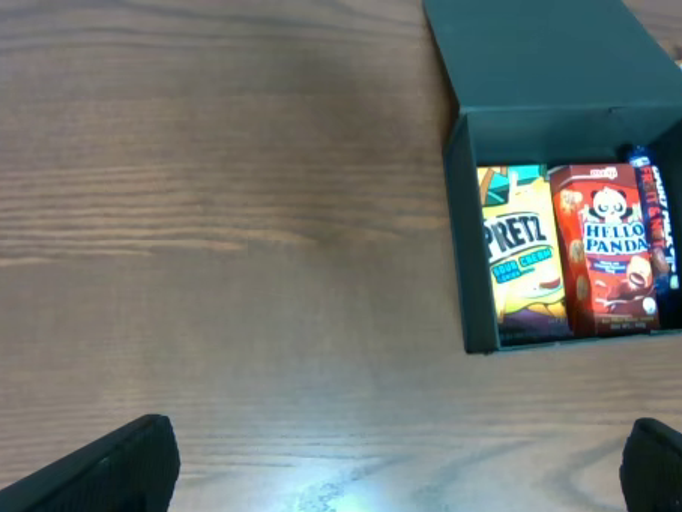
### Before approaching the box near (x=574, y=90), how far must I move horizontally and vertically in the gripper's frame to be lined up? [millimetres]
142 millimeters right / 30 millimeters up

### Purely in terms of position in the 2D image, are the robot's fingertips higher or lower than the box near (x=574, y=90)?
lower

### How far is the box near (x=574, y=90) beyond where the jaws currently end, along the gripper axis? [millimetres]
about 341 millimeters

